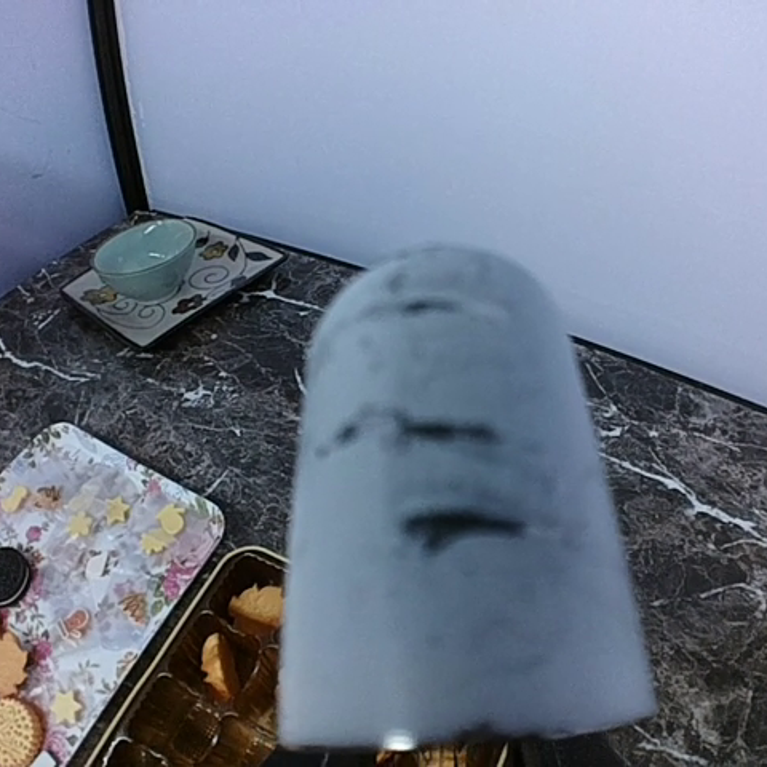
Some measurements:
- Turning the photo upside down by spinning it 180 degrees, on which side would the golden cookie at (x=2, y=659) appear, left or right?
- Right.
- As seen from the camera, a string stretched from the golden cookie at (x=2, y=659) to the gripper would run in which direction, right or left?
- Right.
